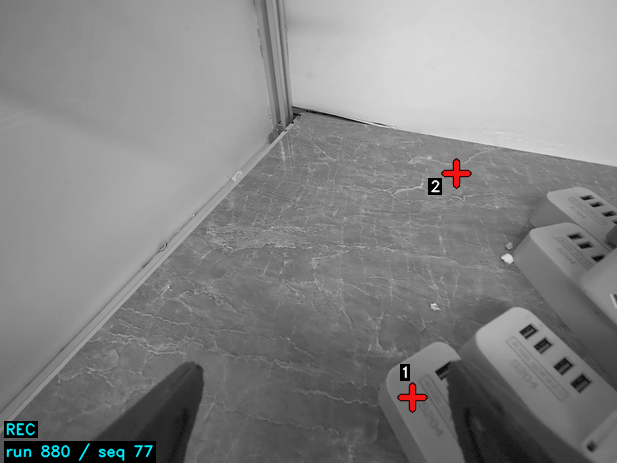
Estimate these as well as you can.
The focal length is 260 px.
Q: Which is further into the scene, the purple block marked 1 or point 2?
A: Point 2.
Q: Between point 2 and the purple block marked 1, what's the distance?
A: Looks like 27.4 centimeters.
